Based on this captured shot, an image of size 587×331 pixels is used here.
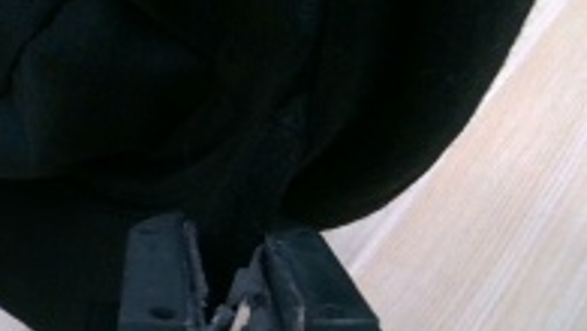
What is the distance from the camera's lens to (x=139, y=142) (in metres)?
0.134

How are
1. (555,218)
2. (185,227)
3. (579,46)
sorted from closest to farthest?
(185,227) < (555,218) < (579,46)

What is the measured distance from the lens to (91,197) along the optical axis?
0.537 ft

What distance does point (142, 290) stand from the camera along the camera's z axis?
0.084 meters

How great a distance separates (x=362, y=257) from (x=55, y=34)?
20.3cm

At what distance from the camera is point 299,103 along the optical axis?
0.091 metres

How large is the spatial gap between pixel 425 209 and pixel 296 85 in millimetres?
242

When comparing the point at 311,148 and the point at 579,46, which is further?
the point at 579,46

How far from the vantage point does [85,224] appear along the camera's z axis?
17.1cm

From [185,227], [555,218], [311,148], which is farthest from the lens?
[555,218]

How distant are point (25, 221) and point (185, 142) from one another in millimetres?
74

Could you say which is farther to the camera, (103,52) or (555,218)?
(555,218)

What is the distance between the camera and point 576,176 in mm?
341

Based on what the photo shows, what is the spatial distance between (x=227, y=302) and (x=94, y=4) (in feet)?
0.210

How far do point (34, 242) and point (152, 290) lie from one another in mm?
112

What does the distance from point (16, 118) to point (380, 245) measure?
0.671ft

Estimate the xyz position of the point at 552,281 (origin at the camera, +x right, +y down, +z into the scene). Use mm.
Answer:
(107, 50, 299)

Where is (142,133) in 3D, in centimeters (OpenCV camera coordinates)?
(-3.1, -0.7, 13.1)

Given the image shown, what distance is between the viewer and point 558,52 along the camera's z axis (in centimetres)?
40.5

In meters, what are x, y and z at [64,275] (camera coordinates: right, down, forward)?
(-0.067, 0.032, 0.181)

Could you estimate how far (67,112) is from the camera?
12.2 centimetres

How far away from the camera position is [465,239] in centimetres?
31.2
